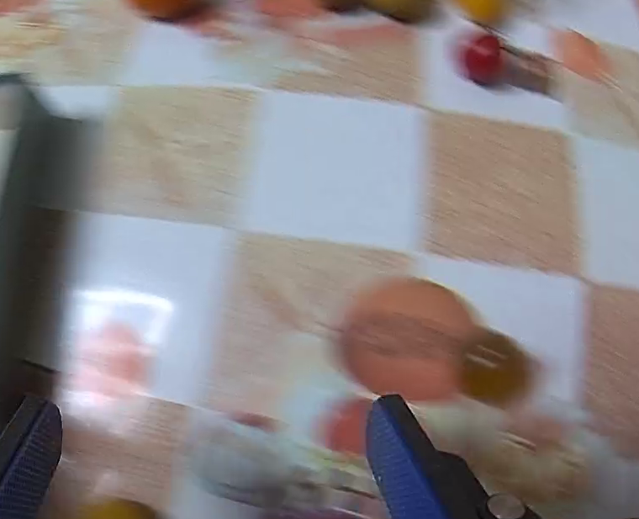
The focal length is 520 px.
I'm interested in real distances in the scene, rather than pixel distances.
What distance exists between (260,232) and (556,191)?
4.64 inches

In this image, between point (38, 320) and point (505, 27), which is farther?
point (505, 27)

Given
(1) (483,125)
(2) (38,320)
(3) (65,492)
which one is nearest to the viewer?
(3) (65,492)

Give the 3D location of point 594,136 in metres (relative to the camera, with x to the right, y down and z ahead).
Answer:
(0.122, -0.052, 0.199)

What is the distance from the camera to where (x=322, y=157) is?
0.194m

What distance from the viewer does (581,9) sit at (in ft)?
0.740

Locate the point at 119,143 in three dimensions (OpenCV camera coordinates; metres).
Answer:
(-0.081, -0.049, 0.198)

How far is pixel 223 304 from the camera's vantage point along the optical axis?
17.5 centimetres

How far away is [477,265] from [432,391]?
0.047 metres

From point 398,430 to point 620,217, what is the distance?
0.484 ft

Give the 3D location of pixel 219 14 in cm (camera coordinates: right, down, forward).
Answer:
(-4.3, -11.6, 22.2)

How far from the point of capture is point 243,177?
0.192m

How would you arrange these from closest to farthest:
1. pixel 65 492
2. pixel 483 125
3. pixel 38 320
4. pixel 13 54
pixel 65 492
pixel 38 320
pixel 483 125
pixel 13 54

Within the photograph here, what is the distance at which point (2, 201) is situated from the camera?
157 mm

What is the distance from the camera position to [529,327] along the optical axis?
0.172 metres

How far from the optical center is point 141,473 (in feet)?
0.507

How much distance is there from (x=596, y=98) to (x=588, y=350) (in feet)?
0.375

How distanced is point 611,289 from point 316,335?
11.6 centimetres

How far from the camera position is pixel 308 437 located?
0.160 m

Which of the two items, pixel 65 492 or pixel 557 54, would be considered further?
pixel 557 54

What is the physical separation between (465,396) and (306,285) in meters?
0.066

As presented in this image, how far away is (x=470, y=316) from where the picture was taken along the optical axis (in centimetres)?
17.3

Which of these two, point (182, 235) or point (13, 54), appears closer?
point (182, 235)
